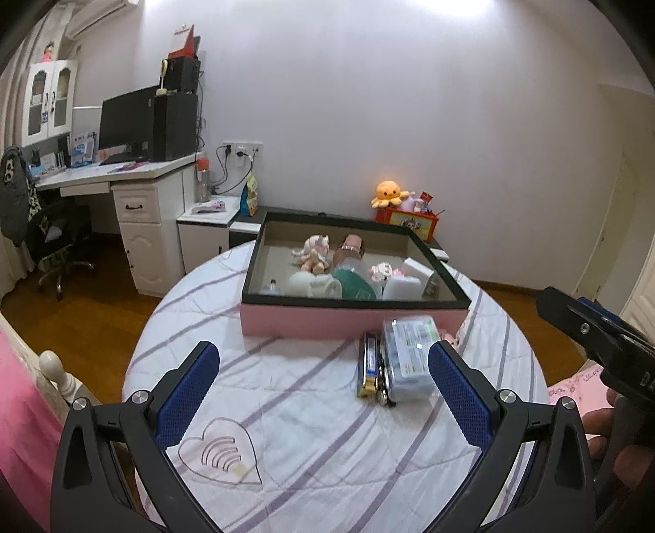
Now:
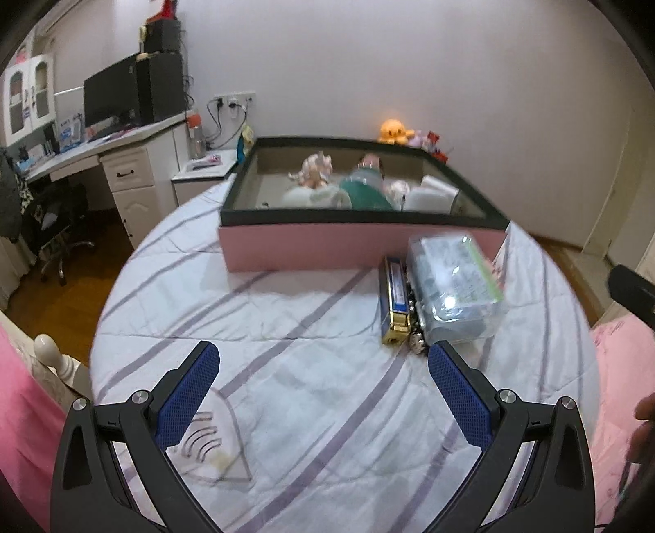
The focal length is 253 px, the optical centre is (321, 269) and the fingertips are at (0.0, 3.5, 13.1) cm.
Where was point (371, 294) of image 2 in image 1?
[351, 361]
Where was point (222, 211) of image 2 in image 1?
[243, 293]
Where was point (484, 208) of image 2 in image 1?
[453, 289]
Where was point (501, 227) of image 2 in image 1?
[465, 306]
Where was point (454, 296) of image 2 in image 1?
[412, 367]
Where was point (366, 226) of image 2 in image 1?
[351, 311]
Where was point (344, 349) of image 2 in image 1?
[329, 400]
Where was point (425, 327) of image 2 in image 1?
[389, 387]
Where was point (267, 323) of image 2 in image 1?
[274, 378]
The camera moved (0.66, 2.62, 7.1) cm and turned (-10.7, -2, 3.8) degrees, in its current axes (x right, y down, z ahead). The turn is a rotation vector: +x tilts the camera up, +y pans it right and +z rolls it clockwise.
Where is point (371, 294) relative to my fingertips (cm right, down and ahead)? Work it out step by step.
In image 1: (351, 361)
Lens distortion: too large to triangulate
Depth by eye ≈ 20.2 cm
Right of the camera = (x - centre x) × depth / focal length = (371 - 321) × 20.2 / 253 = 4.0 cm
Down from the camera = (y - centre y) × depth / focal length = (294 - 269) × 20.2 / 253 = 2.0 cm
Offset = (right, down, depth) - fingertips = (4.0, 2.0, 20.2) - (0.0, 3.5, 13.1) = (4.0, -1.5, 7.1) cm
Between the fingers? no
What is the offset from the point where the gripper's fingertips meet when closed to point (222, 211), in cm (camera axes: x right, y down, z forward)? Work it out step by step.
In image 1: (243, 293)
Lens distortion: too large to triangulate
Depth by eye ≈ 17.8 cm
Right of the camera ≈ -7.5 cm
Down from the camera ≈ -4.4 cm
Offset = (right, down, depth) - fingertips = (-7.5, -4.4, 17.8) - (0.0, 3.5, 13.1) = (-7.5, -7.9, 4.7) cm
Between the fingers? no
